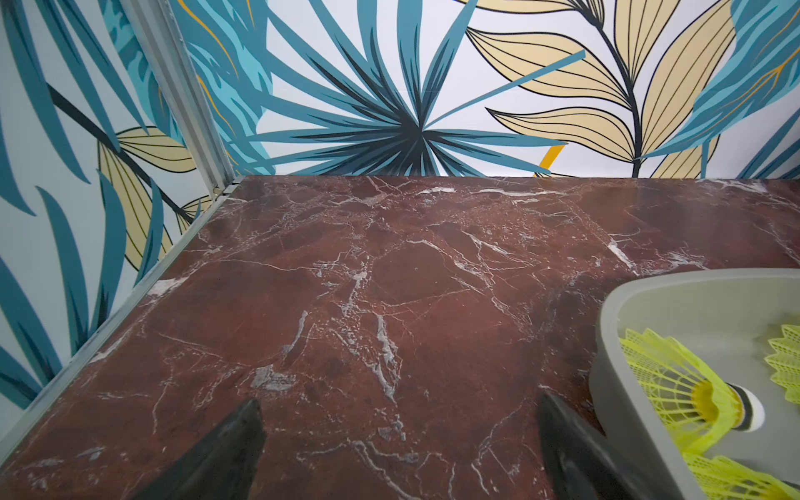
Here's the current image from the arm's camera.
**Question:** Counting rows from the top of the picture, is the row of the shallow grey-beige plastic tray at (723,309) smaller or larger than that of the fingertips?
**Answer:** smaller

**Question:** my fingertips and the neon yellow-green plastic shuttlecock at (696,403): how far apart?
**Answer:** 17.5 cm

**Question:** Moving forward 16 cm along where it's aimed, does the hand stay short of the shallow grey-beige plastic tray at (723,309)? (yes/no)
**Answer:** no

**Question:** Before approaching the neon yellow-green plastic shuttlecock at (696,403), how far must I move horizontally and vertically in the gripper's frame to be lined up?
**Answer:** right by 16.3 cm; down by 5.2 cm

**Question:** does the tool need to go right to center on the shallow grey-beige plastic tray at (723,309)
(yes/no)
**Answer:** yes

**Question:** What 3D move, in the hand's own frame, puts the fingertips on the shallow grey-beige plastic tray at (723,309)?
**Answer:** right by 22.9 cm; down by 3.7 cm; forward by 9.5 cm

